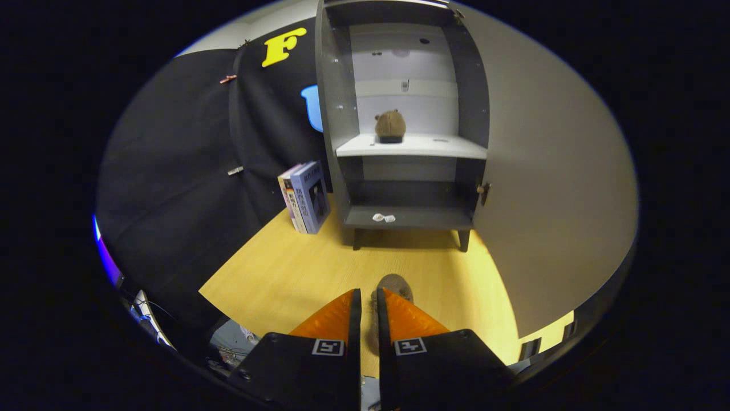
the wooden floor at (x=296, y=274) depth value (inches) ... 18.7
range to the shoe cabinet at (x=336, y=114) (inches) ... 14.2
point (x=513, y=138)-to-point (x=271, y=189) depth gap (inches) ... 26.0
